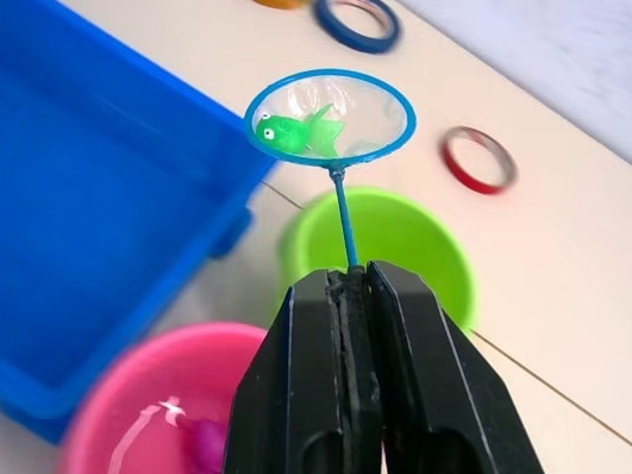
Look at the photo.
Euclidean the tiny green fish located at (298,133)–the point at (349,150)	0.023 m
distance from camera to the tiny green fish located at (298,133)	0.197 m
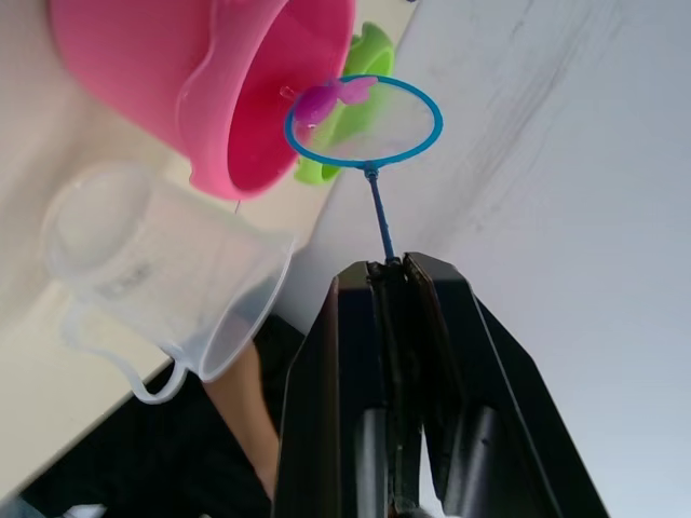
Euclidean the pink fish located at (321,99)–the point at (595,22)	0.569 m
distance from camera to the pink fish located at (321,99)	0.228 m
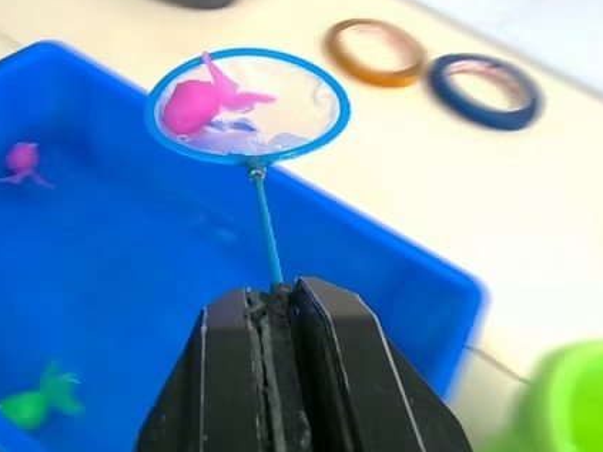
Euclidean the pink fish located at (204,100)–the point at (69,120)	0.155 m
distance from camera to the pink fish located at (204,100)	0.217 m
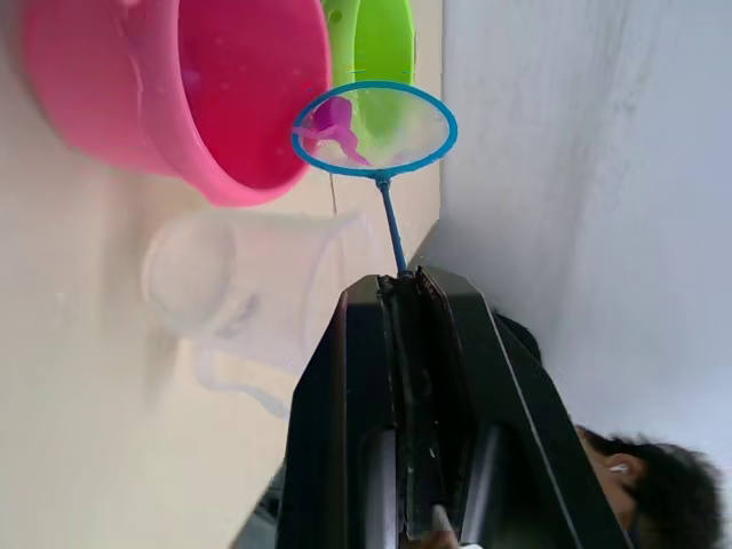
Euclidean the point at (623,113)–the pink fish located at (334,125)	0.583 m
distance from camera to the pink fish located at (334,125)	0.205 m
